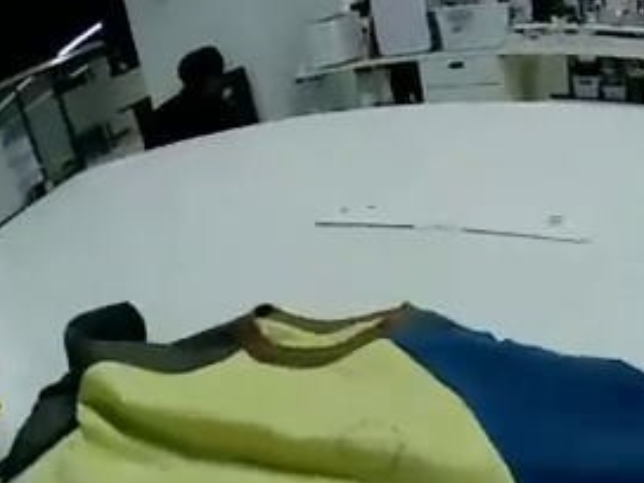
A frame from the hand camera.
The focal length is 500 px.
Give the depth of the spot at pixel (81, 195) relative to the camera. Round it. 1.3 m
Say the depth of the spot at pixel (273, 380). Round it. 0.3 m
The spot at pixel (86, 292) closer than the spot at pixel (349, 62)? yes
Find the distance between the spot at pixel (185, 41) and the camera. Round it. 2.9 m
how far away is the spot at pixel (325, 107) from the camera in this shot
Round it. 3.1 m
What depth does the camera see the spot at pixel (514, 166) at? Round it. 0.6 m
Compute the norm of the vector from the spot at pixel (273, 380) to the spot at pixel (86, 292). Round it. 0.4 m
